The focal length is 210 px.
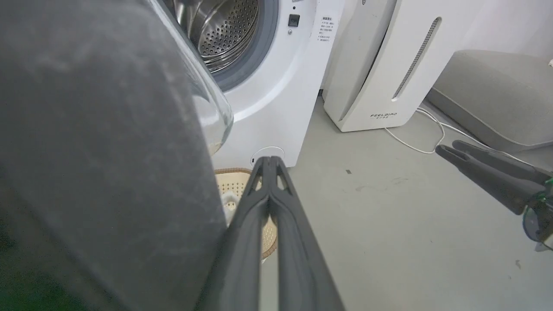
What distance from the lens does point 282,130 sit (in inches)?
23.84

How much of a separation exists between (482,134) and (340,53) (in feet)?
2.80

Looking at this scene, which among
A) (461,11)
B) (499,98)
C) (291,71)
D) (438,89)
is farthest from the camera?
(438,89)

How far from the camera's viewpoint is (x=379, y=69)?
729 mm

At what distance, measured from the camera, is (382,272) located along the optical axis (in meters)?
0.54

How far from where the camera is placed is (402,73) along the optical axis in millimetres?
757

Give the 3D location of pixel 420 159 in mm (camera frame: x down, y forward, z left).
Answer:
(42, 892, -638)

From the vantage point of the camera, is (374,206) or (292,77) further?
(374,206)

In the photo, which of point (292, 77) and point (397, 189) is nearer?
point (292, 77)

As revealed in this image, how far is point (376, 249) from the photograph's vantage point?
0.59 metres

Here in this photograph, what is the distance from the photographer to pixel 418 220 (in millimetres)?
670

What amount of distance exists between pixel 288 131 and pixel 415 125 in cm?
85.2

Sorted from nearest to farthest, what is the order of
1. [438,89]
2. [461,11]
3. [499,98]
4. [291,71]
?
[291,71]
[461,11]
[499,98]
[438,89]

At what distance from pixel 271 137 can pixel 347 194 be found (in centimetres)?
33.8

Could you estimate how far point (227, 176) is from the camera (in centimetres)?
55.1

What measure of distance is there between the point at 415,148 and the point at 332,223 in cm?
60.8

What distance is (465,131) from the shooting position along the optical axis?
1.10 meters

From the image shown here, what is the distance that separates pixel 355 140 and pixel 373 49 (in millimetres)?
375

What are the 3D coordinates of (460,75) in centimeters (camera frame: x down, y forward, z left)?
(-40.1, 108.2, -101.2)

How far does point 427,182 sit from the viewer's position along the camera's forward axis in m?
0.80

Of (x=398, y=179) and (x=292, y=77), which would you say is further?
(x=398, y=179)

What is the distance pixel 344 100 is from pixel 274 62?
525 millimetres

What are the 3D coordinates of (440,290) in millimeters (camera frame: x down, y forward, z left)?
(366, 517, -434)
